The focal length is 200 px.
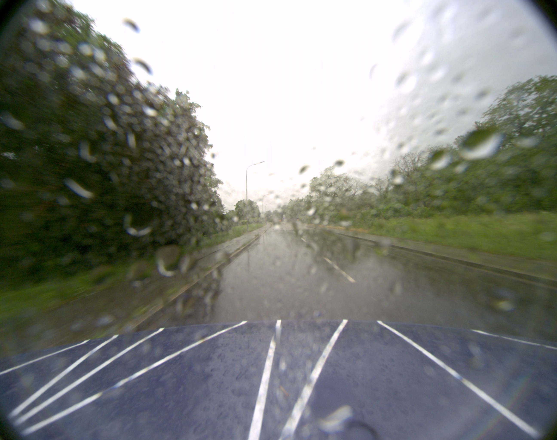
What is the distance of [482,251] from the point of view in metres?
7.37

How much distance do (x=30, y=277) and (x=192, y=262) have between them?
12.6ft

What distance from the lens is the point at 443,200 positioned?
158 feet

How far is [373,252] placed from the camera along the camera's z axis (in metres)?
21.4

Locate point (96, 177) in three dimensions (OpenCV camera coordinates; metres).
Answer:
(-5.56, -1.35, 5.94)

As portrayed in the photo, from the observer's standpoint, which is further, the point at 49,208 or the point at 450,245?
the point at 450,245

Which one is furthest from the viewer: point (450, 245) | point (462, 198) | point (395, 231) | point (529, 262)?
point (462, 198)

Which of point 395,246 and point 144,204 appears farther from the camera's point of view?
point 395,246

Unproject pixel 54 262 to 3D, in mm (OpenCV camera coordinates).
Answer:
(-5830, 1053, 5075)

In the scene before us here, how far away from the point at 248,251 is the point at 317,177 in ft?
219

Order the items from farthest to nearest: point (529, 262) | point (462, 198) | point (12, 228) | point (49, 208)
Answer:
point (462, 198) > point (529, 262) > point (49, 208) > point (12, 228)

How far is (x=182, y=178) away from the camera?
564cm

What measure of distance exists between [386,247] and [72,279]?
12.3 metres

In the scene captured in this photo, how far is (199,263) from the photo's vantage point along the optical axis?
23.7ft

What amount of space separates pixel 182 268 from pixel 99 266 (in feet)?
7.15

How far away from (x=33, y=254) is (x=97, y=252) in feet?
4.84

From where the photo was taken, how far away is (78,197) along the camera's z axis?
189 inches

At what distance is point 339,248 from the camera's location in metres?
10.9

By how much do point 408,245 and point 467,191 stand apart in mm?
49138

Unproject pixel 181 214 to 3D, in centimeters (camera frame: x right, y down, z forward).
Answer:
(-423, -32, 840)

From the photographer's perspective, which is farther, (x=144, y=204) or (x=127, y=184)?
(x=144, y=204)

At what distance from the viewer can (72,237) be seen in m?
5.63

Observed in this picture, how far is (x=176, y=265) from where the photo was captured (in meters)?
7.11
